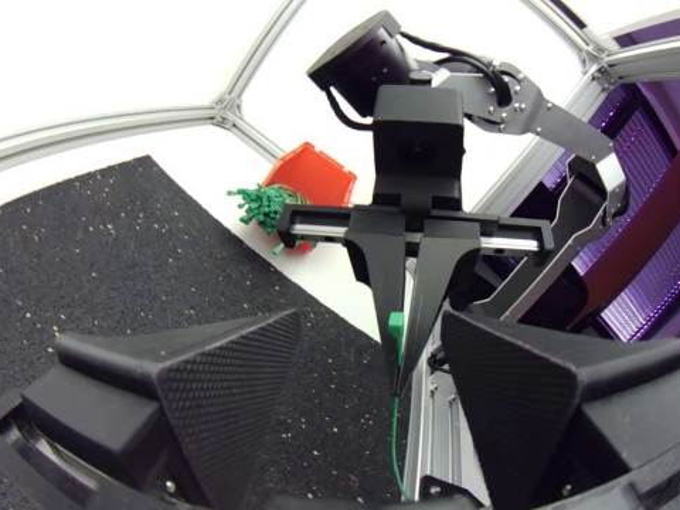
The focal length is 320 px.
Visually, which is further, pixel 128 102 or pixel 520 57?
pixel 520 57

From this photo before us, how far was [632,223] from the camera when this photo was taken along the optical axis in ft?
5.253

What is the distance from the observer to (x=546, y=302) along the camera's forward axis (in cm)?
121.2

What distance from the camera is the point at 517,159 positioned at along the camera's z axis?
26.19 inches

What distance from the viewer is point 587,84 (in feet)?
1.721

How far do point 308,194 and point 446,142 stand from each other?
589mm

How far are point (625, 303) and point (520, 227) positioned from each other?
3623 mm

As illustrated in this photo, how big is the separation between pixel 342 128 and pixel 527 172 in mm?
476

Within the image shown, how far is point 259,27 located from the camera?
65.1 centimetres

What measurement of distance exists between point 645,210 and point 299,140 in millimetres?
2404

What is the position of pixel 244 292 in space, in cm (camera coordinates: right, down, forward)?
(-12.9, 5.1, 41.9)

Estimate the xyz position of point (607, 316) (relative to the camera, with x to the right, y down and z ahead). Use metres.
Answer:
(2.749, 0.717, 2.456)

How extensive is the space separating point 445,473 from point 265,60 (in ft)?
3.159

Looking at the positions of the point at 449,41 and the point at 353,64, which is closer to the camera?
the point at 353,64

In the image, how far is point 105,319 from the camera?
0.852 feet

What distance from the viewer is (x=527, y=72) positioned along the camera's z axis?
590 mm

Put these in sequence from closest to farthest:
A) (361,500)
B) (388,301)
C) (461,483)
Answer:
1. (388,301)
2. (361,500)
3. (461,483)

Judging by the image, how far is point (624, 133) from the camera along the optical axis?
1.767 m

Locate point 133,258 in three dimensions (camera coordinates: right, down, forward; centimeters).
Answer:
(-25.3, 0.9, 33.6)

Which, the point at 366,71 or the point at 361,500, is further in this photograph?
the point at 361,500

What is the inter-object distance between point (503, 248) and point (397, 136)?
8.8cm

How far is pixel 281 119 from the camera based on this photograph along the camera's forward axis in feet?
2.605

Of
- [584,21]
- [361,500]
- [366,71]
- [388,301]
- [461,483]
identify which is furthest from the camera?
[584,21]
